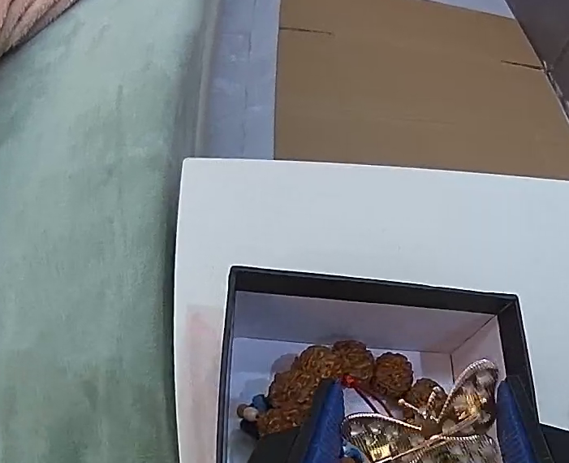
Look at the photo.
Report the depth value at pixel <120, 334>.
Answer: 212 millimetres
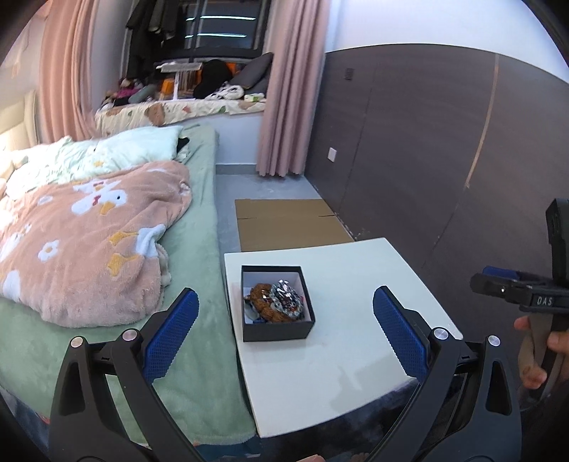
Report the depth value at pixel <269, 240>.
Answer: 1235 millimetres
